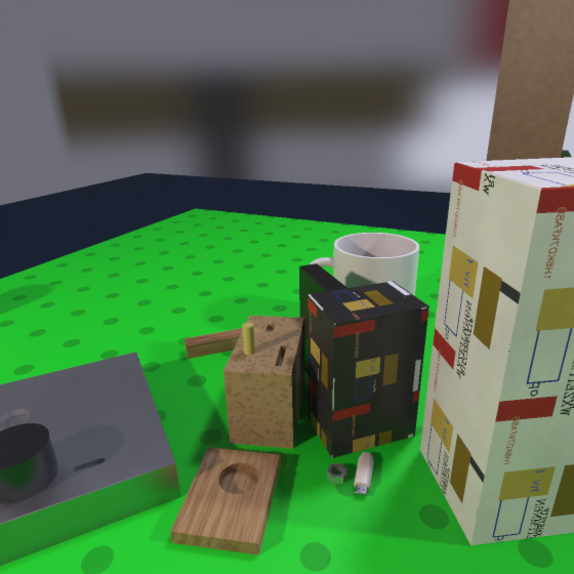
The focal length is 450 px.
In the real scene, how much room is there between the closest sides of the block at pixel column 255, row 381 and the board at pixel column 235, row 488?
17 mm
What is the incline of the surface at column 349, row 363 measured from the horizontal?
90°
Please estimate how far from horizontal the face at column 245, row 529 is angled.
0°
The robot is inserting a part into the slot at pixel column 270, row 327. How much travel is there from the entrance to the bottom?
5 mm
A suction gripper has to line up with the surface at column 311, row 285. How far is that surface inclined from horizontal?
89°
